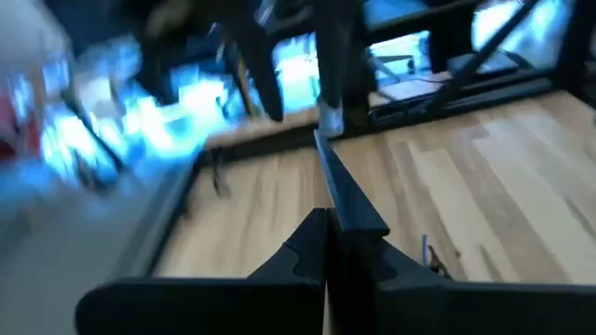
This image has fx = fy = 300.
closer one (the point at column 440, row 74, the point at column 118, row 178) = point at column 440, row 74
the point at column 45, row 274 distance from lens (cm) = 183
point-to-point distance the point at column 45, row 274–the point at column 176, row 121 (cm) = 163
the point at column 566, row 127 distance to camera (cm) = 46
